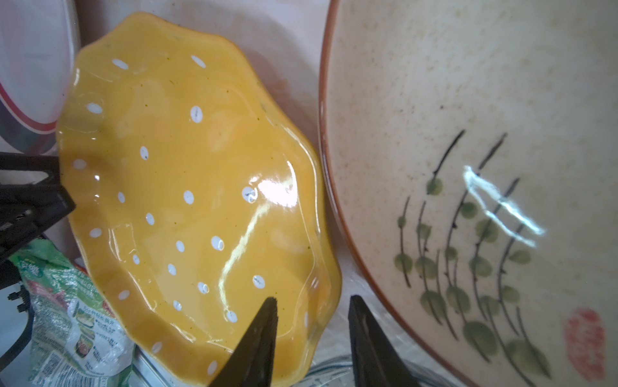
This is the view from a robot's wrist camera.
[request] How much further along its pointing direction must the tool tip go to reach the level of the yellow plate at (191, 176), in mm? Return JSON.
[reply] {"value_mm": 50}
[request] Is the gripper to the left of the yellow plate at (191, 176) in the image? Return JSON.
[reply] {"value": false}
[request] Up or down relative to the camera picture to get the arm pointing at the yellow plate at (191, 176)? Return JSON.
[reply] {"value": "up"}
